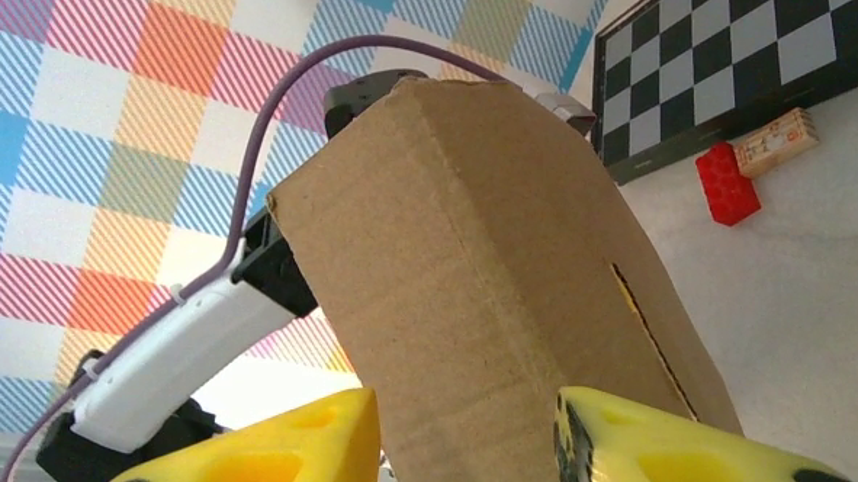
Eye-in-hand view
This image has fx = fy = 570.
Q: Is the red block at (733, 201) leftward or rightward of the gripper? Tell me briefly.
A: Right, that's it.
Q: Give the lateral move that would center the gripper on the small wooden block at (773, 145). Tell me briefly.
A: Close to 9.4 in right.
Q: Along the direction of approach, how far does the red block at (733, 201) lie ahead of the tips? Tell me briefly.
A: Approximately 13.3 in.
